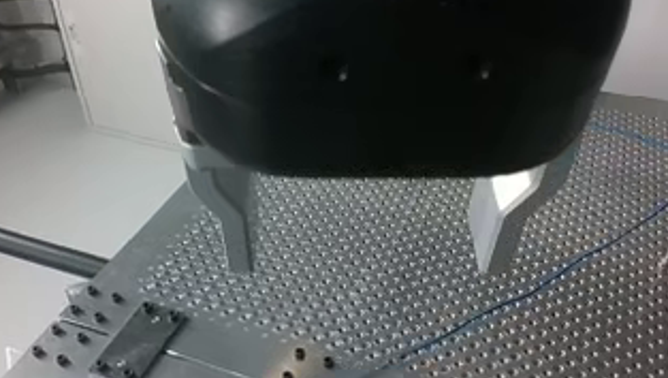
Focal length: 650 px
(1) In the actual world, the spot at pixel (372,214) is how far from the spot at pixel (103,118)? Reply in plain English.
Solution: About 1.549 m.
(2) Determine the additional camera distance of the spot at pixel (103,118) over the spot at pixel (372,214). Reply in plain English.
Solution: Just about 1.304 m.
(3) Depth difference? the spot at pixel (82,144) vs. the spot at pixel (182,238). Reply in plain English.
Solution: Something like 1.344 m.
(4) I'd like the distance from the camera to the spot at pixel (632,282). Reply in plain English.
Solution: The spot at pixel (632,282) sits about 0.716 m away.
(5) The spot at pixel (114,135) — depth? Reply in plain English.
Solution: 2.150 m from the camera.
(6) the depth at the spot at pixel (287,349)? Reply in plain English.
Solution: Looks like 0.631 m.
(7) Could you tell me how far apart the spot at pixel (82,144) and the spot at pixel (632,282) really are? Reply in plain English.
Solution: About 1.820 m apart.
